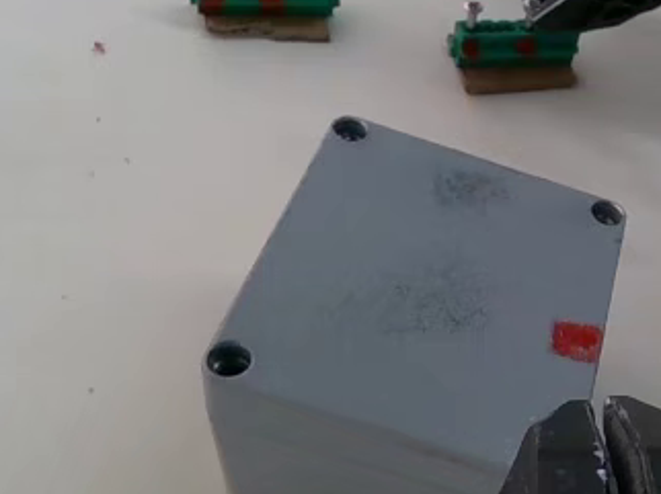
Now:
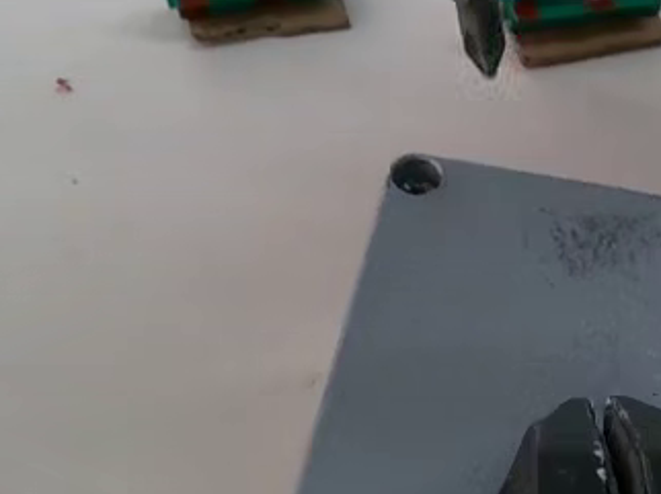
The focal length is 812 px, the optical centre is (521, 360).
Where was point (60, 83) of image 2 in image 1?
[97, 45]
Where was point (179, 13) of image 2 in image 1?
[198, 9]
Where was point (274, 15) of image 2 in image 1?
[271, 23]
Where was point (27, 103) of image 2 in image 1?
[68, 58]
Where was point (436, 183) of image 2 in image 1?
[363, 136]
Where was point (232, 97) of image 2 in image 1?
[230, 78]
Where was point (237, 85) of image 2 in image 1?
[234, 69]
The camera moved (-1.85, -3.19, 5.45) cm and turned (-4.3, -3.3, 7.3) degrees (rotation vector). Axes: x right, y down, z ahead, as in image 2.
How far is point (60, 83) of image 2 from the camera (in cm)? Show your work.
Match in image 1: (97, 45)
Lens distortion: too large to triangulate
Depth by eye ≈ 19.4 cm
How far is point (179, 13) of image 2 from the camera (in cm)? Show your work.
Match in image 1: (198, 9)
Lens distortion: small
With the camera's turn undone = (198, 9) rotated by (4.3, 3.3, -7.3) degrees = (195, -14)
Shift in y = -14 − 13 = -27 px
Pixels from centre = -14 − 360 = -374 px
Depth = (focal length × move down − pixels from centre × move ahead) ÷ shift = (812 × (-3.19) − (-374) × 5.45) ÷ (-27) = (-2590.28 − (-2038.3)) ÷ (-27) = -551.98 ÷ (-27) = 20.4 cm
